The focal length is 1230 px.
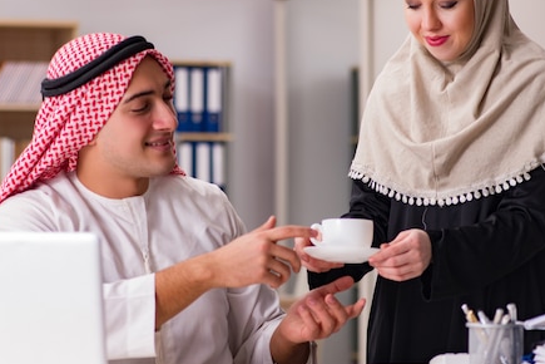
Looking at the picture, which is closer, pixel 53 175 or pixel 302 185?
pixel 53 175

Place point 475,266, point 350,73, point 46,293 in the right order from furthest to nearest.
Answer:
point 350,73 → point 475,266 → point 46,293

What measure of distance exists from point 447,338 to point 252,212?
4.13 meters

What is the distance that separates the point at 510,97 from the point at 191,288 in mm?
756

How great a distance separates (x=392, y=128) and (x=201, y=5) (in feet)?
13.1

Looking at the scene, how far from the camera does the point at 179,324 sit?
95.5 inches

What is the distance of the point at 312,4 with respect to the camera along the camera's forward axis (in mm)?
6202

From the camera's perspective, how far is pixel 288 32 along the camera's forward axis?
6398 mm

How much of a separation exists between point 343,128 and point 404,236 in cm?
392

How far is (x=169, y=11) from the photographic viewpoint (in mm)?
6368

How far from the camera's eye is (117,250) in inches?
96.6

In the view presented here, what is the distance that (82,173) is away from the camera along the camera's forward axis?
251cm

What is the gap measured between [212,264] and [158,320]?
0.14 metres

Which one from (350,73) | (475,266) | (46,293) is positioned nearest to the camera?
(46,293)

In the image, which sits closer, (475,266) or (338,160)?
(475,266)

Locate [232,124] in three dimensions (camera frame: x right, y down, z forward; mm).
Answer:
(-210, -298, 6409)

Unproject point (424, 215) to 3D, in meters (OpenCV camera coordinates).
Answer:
(0.30, 0.07, 2.47)

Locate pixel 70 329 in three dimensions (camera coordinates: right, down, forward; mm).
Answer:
(-285, 208, 1734)

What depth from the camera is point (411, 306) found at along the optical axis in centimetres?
243

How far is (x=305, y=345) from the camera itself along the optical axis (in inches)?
94.5

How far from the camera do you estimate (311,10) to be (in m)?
6.21

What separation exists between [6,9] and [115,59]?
386 centimetres
